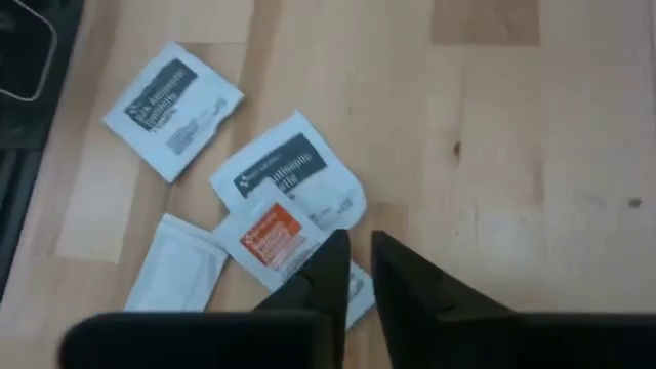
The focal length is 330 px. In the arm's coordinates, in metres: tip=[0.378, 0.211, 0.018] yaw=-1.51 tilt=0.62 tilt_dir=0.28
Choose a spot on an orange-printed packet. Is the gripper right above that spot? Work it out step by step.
Orange-printed packet: pixel (273, 236)
Where the gripper would land: (366, 247)
Error right in the picture ≈ -0.039 m
Error up in the picture ≈ 0.004 m
Picture right, in the arm's axes = (cos(yaw), sin(yaw)) = (cos(-1.51), sin(-1.51)) = (0.061, -0.998)
Picture up, in the arm's axes = (-sin(yaw), cos(yaw)) = (0.998, 0.061)
Move = error right × picture right + error up × picture up = -0.039 × (0.061, -0.998) + 0.004 × (0.998, 0.061) = (0.002, 0.039) m
New position = tip + move = (0.378, 0.211) + (0.002, 0.039) = (0.380, 0.250) m
Length of the move = √(0.002² + 0.039²) = 0.039 m
Lined up (within 0.02 m)? 0.039 ≥ 0.02, so no
